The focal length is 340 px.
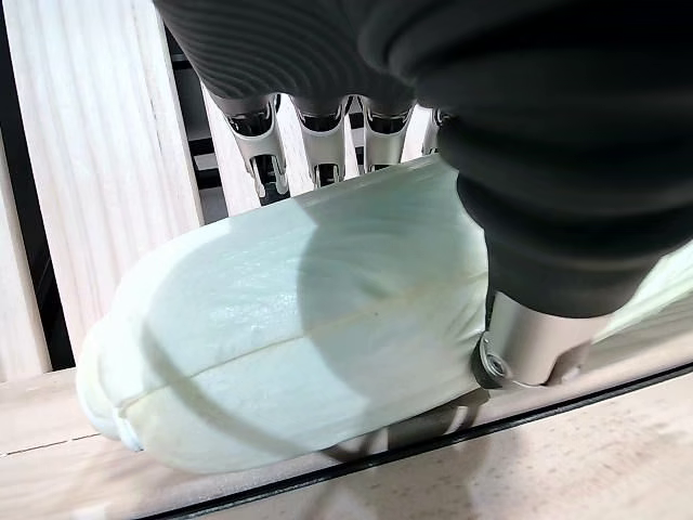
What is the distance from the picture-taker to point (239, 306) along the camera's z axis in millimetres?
85

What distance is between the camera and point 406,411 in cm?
9.3

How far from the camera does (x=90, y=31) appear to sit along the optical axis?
0.137 meters

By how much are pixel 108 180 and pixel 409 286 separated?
13.7cm

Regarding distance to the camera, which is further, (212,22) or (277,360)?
(277,360)

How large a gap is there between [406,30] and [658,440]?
94 mm

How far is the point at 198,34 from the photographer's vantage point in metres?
0.067

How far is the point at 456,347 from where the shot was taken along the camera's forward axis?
0.092m

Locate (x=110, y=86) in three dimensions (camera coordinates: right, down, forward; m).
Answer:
(-0.100, -0.080, 0.140)

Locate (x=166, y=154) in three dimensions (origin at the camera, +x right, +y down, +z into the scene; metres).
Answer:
(-0.080, -0.054, 0.145)

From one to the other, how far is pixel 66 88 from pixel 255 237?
12.2 centimetres

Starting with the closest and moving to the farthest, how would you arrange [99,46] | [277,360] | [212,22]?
1. [212,22]
2. [277,360]
3. [99,46]

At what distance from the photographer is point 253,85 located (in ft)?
0.279

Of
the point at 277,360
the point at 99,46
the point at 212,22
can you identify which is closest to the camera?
the point at 212,22

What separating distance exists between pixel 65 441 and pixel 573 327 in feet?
0.422

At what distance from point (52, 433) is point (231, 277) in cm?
7.1

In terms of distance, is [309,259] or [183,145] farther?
[183,145]

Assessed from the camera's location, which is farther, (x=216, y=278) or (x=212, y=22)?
(x=216, y=278)

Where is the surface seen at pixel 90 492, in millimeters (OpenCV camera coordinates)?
(-63, 50, 81)

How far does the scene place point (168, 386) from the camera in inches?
3.23

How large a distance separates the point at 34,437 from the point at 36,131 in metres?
0.121

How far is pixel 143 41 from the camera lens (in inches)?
5.50

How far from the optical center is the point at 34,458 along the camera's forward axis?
91mm
